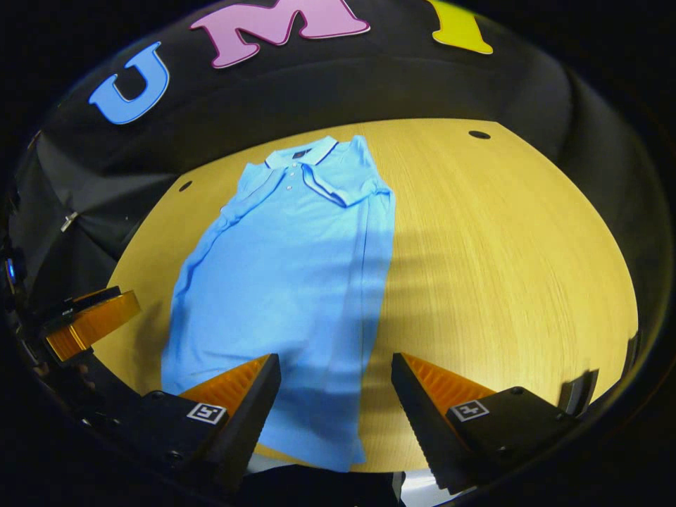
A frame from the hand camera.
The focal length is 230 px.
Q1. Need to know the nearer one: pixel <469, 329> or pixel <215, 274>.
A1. pixel <469, 329>

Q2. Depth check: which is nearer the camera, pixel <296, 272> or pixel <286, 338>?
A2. pixel <286, 338>

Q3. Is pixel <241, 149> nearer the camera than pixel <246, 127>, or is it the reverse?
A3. pixel <246, 127>

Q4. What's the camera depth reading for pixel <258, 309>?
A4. 0.239 m

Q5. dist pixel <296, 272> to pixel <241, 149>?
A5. 0.596 m

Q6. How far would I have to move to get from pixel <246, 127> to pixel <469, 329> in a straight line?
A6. 0.716 m

